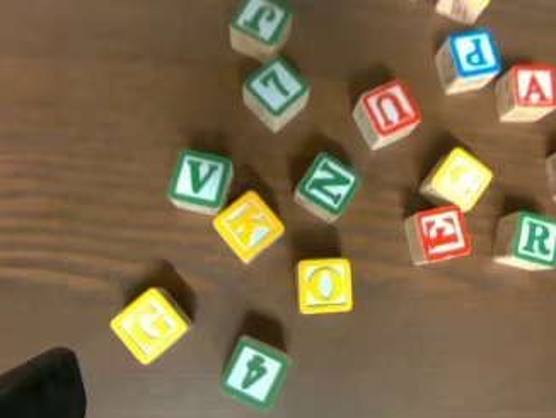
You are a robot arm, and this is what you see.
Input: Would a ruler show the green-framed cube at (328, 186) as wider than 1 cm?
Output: yes
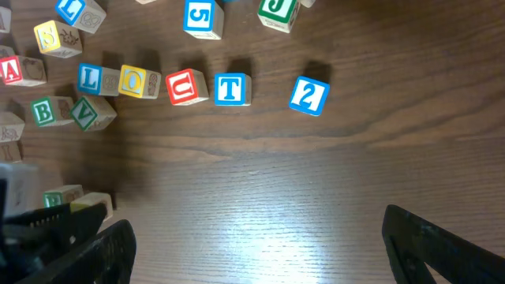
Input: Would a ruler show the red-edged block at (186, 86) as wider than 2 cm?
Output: yes
